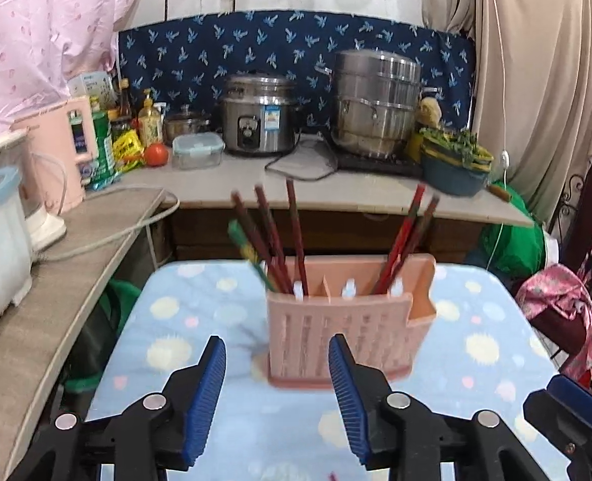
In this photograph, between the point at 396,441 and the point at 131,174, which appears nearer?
the point at 396,441

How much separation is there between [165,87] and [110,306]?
908 millimetres

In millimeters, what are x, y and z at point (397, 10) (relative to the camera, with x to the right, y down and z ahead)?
(454, -1004, 1024)

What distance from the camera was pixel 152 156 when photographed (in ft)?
2.80

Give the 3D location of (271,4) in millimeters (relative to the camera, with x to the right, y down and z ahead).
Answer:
(-82, -967, 995)

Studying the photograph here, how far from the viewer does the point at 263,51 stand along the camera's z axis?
1.01 meters

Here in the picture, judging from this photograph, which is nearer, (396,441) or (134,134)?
(396,441)

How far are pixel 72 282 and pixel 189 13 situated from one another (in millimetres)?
1177

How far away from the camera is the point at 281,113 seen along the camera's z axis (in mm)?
904

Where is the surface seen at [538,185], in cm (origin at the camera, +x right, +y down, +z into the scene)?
(116.2, -28.4, 113.2)

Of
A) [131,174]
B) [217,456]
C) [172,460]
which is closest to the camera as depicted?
[172,460]

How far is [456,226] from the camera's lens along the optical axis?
90.3 centimetres

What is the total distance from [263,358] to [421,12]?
58.19 inches

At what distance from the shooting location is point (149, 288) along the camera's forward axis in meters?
0.48

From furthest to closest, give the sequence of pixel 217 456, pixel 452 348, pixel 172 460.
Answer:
1. pixel 452 348
2. pixel 217 456
3. pixel 172 460

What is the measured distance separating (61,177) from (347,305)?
642 millimetres

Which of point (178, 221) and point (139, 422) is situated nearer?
point (139, 422)

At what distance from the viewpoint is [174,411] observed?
7.0 centimetres

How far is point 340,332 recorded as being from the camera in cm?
29.2

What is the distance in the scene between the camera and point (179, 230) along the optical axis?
0.85 metres

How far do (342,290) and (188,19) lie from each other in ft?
3.81

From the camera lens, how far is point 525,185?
1.18 metres

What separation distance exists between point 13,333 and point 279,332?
14.28 inches
